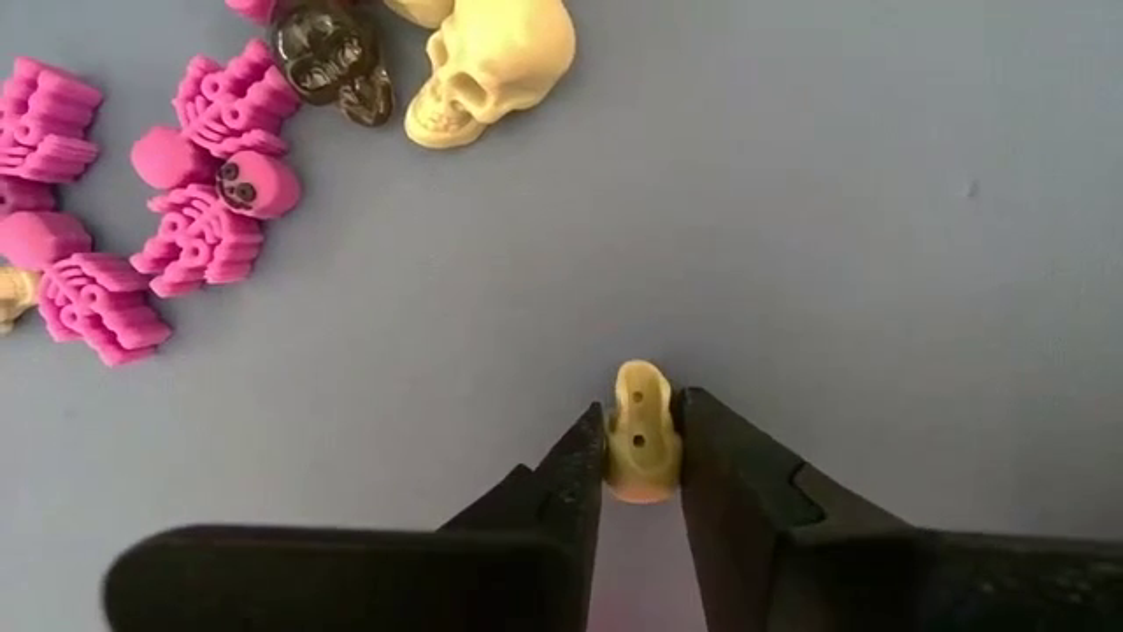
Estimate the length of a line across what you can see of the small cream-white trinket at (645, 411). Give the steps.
Real size ~ 2.4 cm
Endpoints: (642, 503), (647, 362)
Apparent size = sqrt((647 - 642)**2 + (503 - 362)**2) = 141 px
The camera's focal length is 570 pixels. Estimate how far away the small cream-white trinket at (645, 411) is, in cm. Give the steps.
Distance = focal length * real size / apparent size = 570 * 2.4 / 141 = 9.7 cm
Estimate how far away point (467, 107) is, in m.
0.098
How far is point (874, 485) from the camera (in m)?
0.106
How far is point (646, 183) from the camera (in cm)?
10.5
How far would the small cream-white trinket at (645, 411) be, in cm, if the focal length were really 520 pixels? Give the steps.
Distance = focal length * real size / apparent size = 520 * 2.4 / 141 = 8.9 cm
